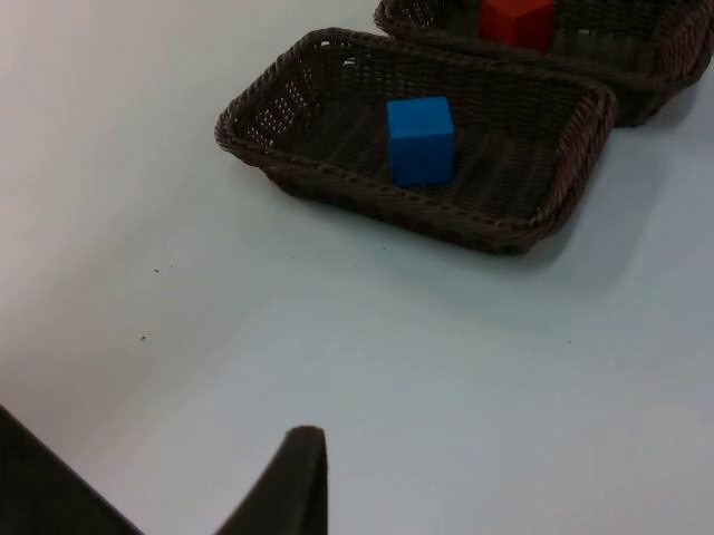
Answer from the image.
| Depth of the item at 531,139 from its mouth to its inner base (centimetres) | 5.0 cm |
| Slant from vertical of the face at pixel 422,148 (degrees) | 2° |
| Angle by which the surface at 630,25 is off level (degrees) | 74° |
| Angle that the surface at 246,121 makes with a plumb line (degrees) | 19° |
